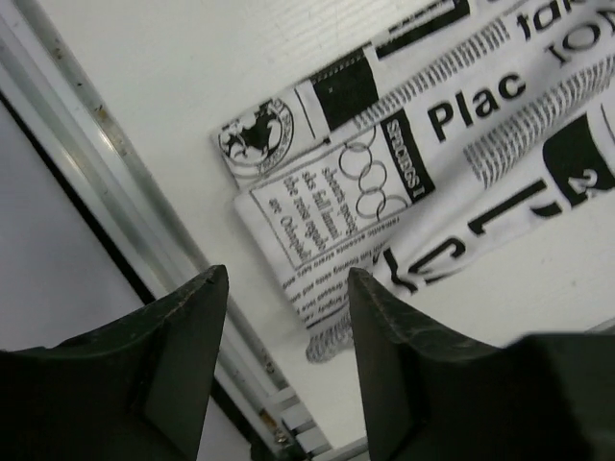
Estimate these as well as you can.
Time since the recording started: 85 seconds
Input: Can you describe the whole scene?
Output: A creased cloth with black and white lettering and patterns is spread over a pale, flat surface. A metal rail runs along the left side, and two dark gripper fingers are at the bottom edge. The image is slightly blurry and has muted colours.
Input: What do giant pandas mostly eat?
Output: Giant pandas mostly eat bamboo.
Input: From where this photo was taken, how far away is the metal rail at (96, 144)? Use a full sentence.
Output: Measured from the camera, the metal rail at (96, 144) is 213 millimetres away.
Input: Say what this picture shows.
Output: A rumpled black and white printed cloth lies on a pale surface, with two dark gripper fingers reaching in from the bottom.
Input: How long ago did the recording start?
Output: The recording started 85 seconds ago.
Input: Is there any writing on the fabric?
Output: Yes, the fabric has writing printed on it.
